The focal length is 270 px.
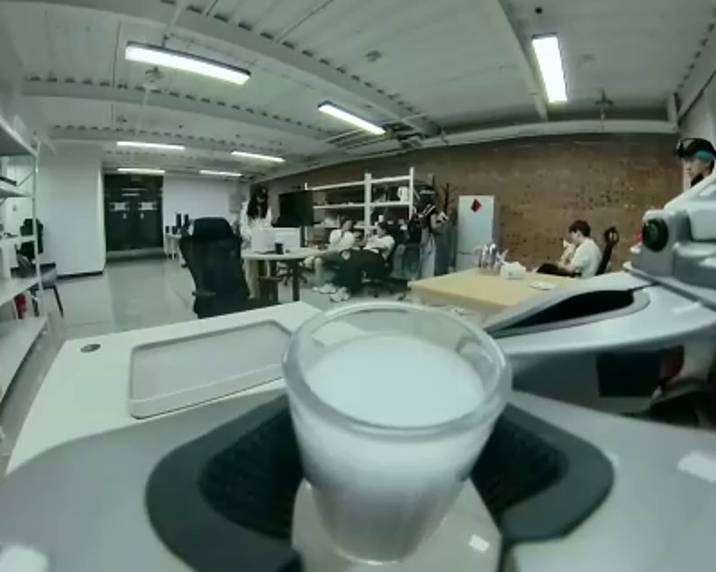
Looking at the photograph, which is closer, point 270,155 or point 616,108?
point 616,108

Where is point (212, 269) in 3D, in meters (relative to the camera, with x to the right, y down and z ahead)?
(-0.991, -0.097, 1.753)

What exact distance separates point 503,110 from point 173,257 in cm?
691.6

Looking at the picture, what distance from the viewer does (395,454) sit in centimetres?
6.9

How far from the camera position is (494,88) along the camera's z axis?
2.279m

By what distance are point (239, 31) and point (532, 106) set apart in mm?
3262

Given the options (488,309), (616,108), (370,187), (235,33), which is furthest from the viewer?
(370,187)

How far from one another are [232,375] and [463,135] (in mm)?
3900

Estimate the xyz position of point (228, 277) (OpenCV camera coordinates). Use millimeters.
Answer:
(-913, -53, 1845)

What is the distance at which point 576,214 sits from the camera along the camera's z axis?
268.1cm

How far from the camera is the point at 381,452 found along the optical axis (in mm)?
70

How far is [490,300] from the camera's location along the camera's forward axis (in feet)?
3.278

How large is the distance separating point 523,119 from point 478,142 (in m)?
0.714

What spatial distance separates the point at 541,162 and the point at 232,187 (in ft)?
18.625

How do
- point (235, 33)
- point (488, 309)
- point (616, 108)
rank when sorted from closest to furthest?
1. point (488, 309)
2. point (235, 33)
3. point (616, 108)

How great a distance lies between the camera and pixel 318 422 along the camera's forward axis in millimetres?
74

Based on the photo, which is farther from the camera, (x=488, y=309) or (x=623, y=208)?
(x=623, y=208)

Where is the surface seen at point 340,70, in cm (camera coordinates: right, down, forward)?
(-23.7, -221.8, 231.3)

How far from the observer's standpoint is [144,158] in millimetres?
4539

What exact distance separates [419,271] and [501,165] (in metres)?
1.940

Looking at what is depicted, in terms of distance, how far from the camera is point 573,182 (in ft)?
8.628

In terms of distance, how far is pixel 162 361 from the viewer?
468 millimetres

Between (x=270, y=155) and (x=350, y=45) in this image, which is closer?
(x=350, y=45)
